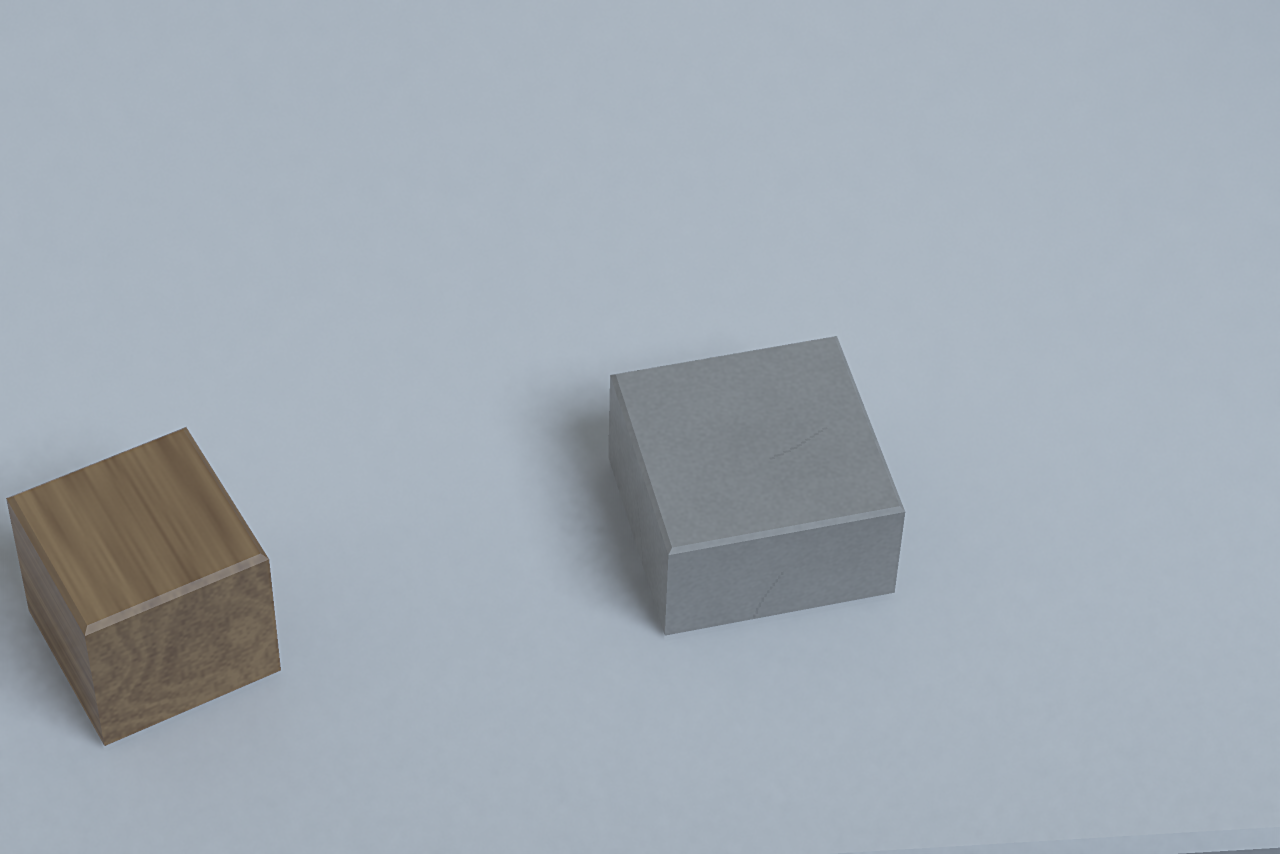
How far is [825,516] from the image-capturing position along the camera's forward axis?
44.1 centimetres

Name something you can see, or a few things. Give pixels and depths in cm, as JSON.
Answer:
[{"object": "block", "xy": [753, 485], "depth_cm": 44.4}]

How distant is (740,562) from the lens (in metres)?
0.442

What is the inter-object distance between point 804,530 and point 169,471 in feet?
0.283

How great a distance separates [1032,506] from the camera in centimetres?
46.8

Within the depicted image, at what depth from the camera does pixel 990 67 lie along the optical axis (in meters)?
0.528

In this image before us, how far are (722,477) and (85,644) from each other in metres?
0.090

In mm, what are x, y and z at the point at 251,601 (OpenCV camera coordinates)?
(-52, 23, 430)

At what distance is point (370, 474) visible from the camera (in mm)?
469

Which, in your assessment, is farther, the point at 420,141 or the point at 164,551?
the point at 420,141

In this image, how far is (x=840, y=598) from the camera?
0.454 meters

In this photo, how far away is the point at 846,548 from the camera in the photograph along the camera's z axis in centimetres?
44.5

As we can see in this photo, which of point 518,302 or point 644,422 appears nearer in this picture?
point 644,422

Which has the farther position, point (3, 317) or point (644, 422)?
point (3, 317)

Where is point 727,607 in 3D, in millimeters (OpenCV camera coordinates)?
(12, 25, 449)

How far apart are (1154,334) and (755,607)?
0.274ft

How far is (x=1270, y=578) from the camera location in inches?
18.11
